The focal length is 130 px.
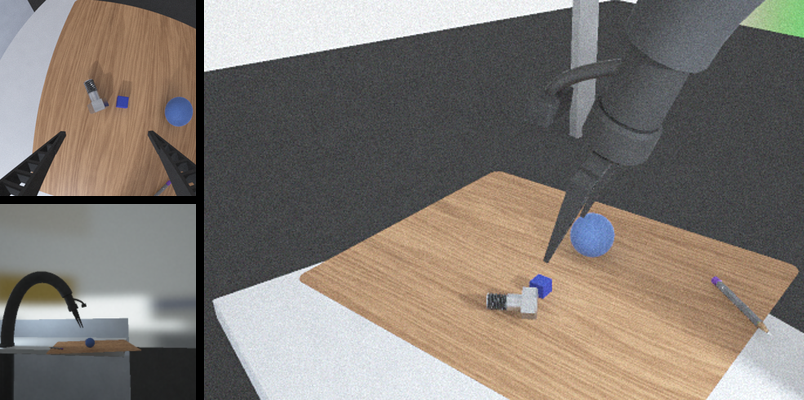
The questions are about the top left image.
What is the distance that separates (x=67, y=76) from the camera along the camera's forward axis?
9.81 inches

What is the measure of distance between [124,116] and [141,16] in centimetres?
25.6

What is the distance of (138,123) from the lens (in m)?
0.23

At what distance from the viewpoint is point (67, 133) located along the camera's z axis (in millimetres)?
233

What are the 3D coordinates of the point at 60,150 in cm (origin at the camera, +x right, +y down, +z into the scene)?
(-7.3, 10.2, 22.8)

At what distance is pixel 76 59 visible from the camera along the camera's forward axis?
0.26 meters

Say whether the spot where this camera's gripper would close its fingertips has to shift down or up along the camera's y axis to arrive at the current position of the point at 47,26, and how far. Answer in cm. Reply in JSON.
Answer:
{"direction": "up", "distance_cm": 21.6}

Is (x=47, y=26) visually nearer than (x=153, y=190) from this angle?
No

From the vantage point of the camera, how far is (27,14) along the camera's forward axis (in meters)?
0.43

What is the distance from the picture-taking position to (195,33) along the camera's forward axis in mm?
267

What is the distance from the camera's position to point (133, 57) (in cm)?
25.4

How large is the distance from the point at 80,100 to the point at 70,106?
2.2 centimetres

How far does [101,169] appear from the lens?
222 millimetres

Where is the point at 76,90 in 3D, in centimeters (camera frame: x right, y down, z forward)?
(-4.1, -1.5, 24.5)

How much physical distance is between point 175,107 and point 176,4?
2045 mm

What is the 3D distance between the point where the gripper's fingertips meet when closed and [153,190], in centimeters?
21.5

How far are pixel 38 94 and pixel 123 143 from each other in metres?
0.20

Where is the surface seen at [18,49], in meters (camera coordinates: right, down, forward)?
(-0.201, -0.121, 0.263)

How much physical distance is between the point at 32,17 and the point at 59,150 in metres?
0.34

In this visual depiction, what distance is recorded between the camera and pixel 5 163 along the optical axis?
22.2 cm

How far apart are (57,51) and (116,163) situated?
0.850ft
